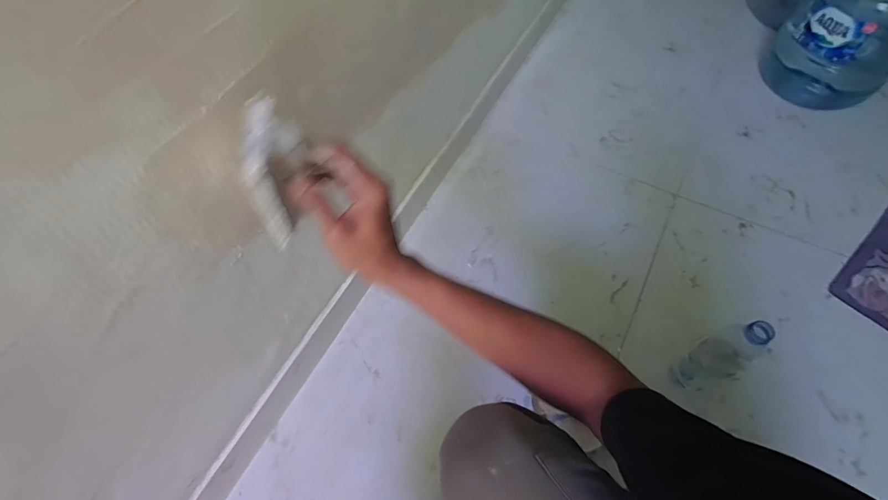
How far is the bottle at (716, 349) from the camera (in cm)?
67.7
